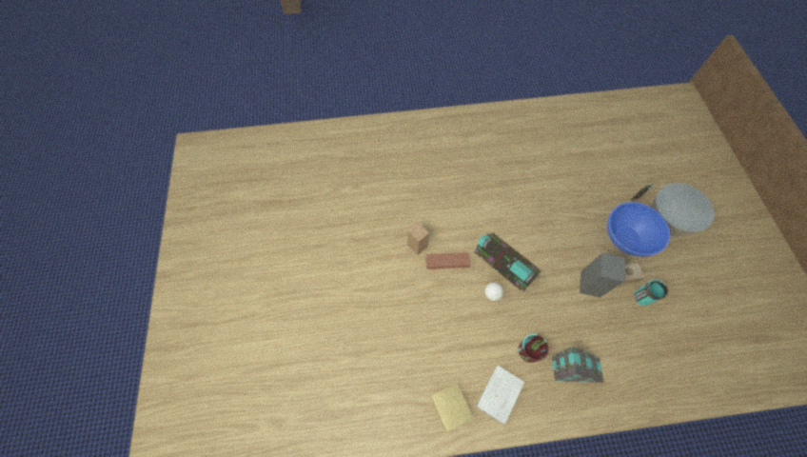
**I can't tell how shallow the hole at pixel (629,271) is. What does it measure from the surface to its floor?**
0.7 inches

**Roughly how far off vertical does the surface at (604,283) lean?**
0 deg

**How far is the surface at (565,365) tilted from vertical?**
0 deg

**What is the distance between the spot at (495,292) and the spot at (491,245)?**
4.4 inches

